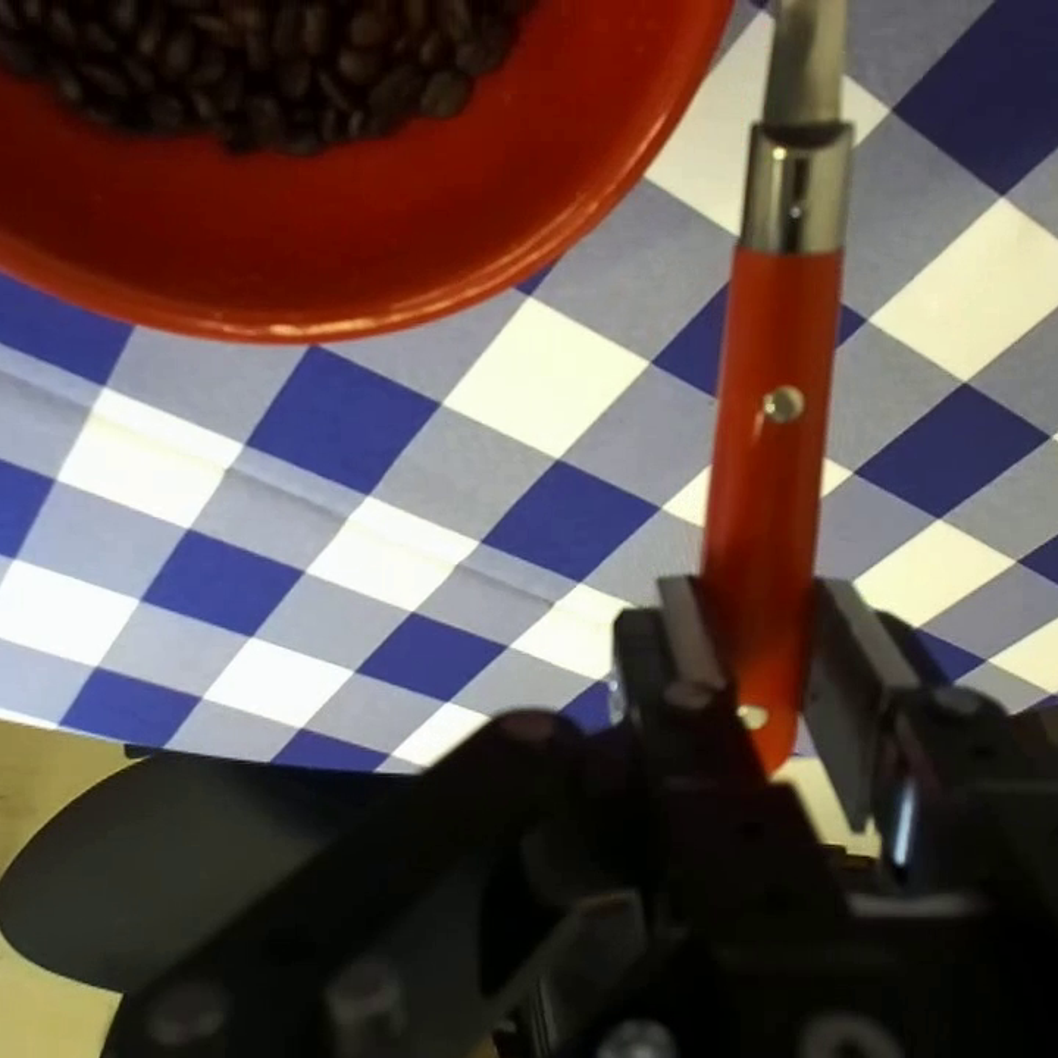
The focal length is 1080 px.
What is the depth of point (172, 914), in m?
1.205
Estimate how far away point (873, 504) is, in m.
0.345
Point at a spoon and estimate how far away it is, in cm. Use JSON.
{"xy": [773, 487], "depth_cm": 15.0}
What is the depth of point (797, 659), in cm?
16.0
